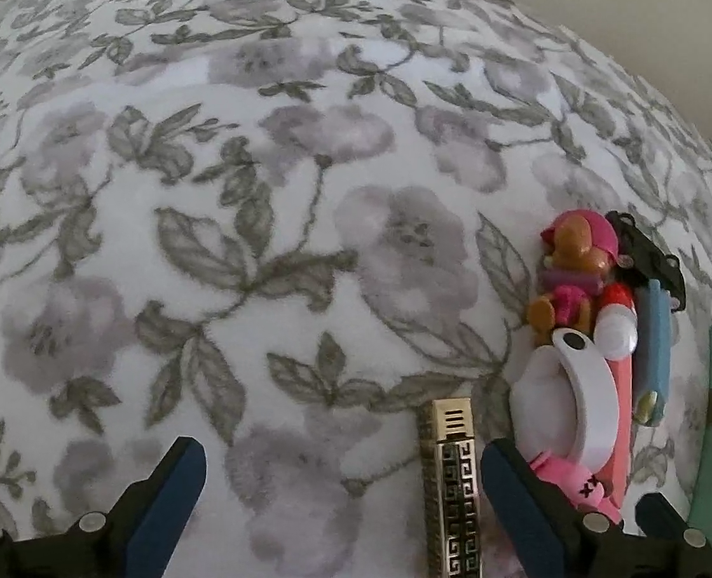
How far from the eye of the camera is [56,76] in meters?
0.199

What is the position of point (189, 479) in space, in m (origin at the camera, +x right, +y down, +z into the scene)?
(-0.048, 0.054, 0.096)

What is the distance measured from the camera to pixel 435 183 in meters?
0.194

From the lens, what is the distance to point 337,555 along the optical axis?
4.87 inches

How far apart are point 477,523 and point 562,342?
0.074m

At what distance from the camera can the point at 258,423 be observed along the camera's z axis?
0.139m

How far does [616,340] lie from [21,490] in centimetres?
25.9

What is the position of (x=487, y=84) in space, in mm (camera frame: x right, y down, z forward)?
(90, -144, 234)

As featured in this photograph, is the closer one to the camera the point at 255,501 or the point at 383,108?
the point at 255,501

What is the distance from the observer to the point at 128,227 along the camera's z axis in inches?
6.31

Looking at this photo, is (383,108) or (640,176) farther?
(640,176)

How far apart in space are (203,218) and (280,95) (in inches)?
3.59

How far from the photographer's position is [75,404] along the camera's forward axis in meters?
0.127

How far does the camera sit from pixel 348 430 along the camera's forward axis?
0.143 m

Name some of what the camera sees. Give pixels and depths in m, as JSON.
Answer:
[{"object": "gold patterned lighter", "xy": [452, 500], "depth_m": 0.121}]

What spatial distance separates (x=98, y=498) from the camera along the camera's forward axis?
0.115 metres

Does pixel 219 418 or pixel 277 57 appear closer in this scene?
pixel 219 418

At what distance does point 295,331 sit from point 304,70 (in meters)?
0.163
